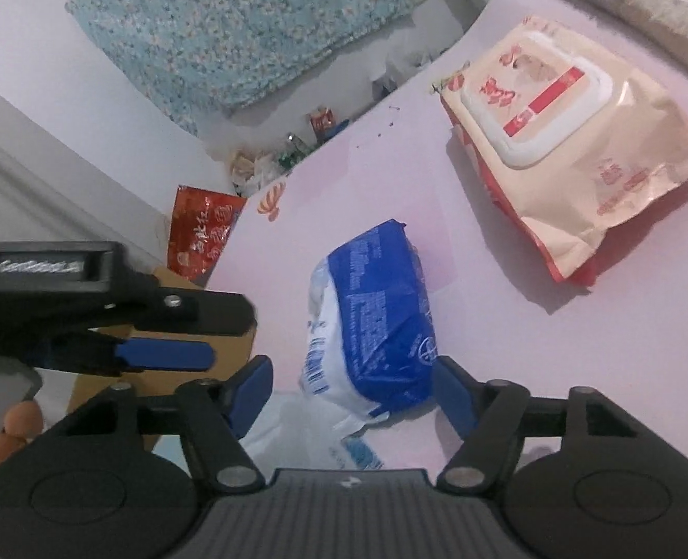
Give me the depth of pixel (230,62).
about 141.4 cm
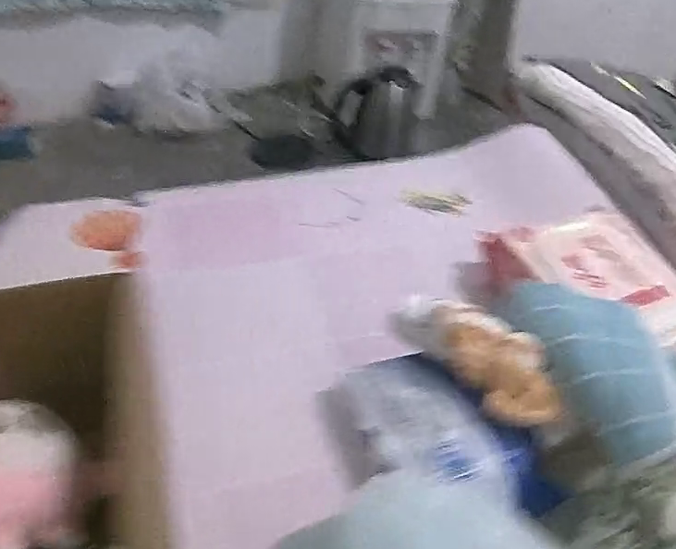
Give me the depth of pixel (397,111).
about 155.5 cm
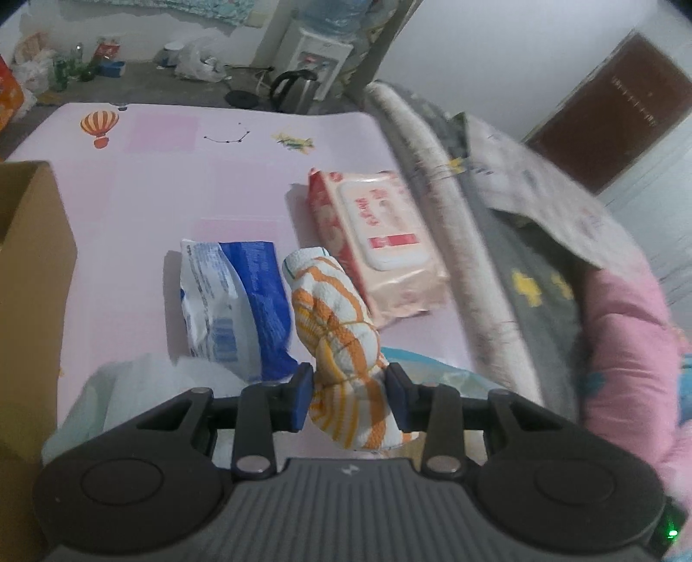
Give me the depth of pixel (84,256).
about 22.4 cm
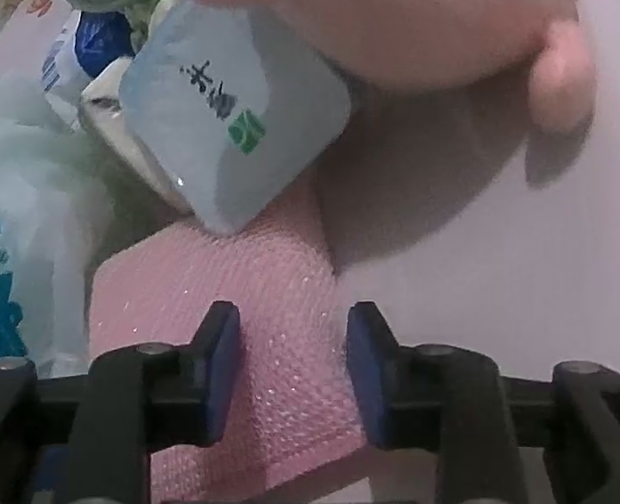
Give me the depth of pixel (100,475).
about 6.7 cm
